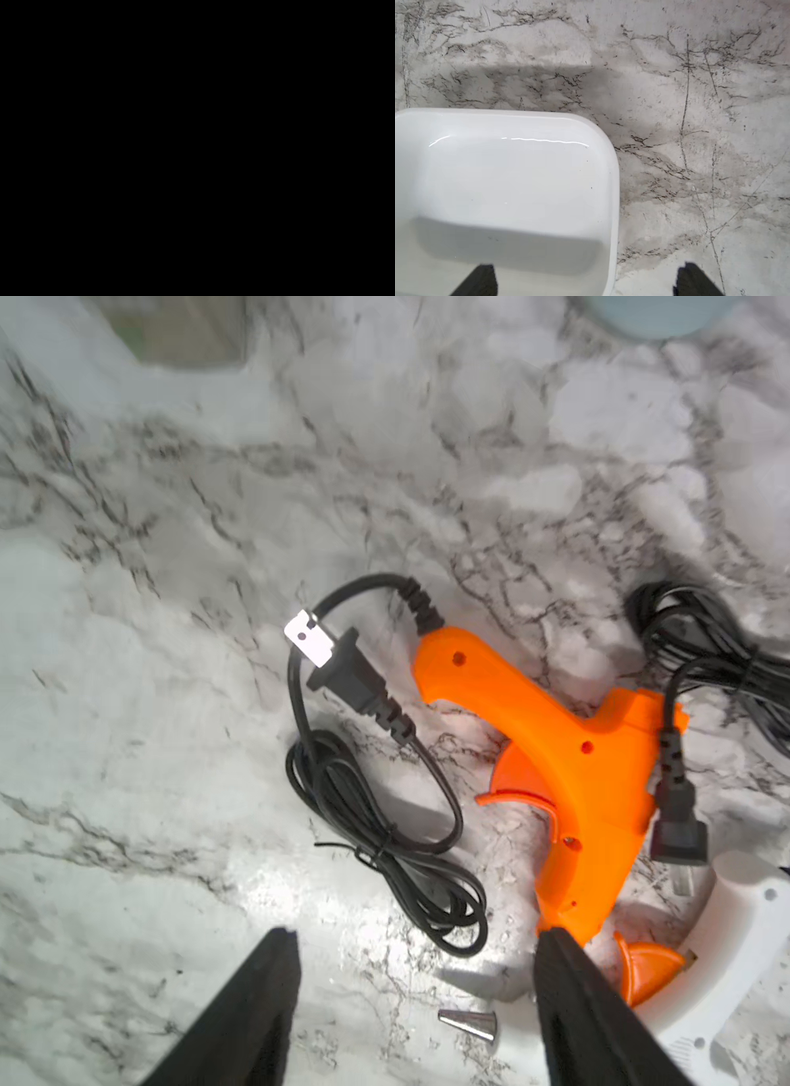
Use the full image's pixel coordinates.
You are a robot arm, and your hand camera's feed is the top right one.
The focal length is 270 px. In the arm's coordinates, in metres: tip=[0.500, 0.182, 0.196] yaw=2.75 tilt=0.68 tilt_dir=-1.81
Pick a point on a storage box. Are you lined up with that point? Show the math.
Storage box: at (482, 180)
Going straight down, the gripper lands at: (605, 233)
Gap right in the picture ≈ -0.140 m
Gap up in the picture ≈ 0.042 m
Picture right, in the arm's axes = (cos(yaw), sin(yaw)) = (cos(2.75), sin(2.75)) = (-0.924, 0.382)
Picture up, in the arm's axes = (-sin(yaw), cos(yaw)) = (-0.382, -0.924)
Move = gap right * picture right + gap up * picture up = -0.140 * (-0.924, 0.382) + 0.042 * (-0.382, -0.924) = (0.113, -0.092) m
Target = tip + move = (0.500, 0.182) + (0.113, -0.092) = (0.613, 0.090) m
Length of the move = sqrt(0.113^2 + (-0.092)^2) = 0.146 m
Lined up (within 0.02 m)? 0.146 >= 0.02, so no
